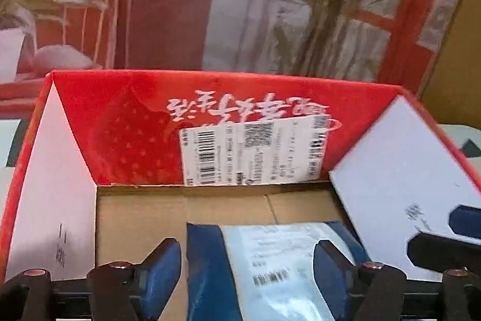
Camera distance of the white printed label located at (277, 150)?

approximately 35.1 cm

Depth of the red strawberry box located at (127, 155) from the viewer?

approximately 31.9 cm

